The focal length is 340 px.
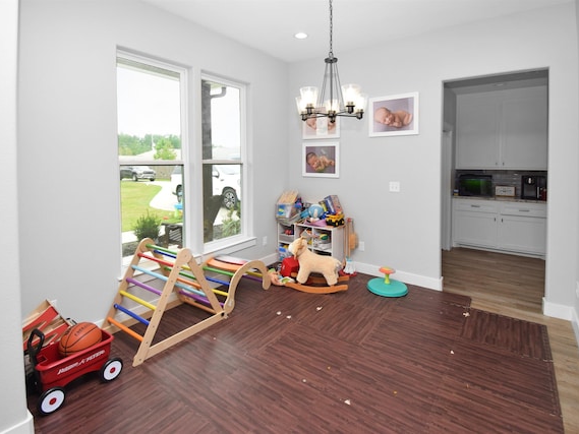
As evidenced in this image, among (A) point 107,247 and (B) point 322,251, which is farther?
(B) point 322,251

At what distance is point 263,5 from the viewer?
3032mm

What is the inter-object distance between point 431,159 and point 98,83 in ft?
10.6

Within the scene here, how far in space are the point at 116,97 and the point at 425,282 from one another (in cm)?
359

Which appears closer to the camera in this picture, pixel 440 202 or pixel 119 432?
pixel 119 432

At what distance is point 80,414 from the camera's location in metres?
1.94

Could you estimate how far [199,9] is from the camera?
10.2 ft

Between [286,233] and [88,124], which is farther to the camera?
[286,233]

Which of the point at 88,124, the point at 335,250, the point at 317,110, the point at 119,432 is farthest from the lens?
the point at 335,250

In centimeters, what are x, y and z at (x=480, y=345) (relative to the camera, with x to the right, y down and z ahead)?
(148, 99, 266)

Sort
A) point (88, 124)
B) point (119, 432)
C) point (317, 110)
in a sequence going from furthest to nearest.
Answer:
point (317, 110) → point (88, 124) → point (119, 432)

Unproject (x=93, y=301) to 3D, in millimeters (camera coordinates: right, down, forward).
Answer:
(-1581, 680, 2773)

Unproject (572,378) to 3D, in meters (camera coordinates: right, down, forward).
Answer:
(1.86, 1.06, 2.25)

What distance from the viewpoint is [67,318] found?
2562 millimetres

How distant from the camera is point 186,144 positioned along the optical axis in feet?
11.4

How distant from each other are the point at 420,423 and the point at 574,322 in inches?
80.2

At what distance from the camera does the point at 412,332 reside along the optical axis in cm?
286

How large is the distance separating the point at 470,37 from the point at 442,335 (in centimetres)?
288

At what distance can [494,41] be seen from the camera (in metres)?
3.29

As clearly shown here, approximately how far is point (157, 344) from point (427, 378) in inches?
75.8

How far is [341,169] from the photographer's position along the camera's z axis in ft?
14.4

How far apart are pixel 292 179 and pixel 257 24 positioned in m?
2.00

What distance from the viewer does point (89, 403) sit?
2.03 meters
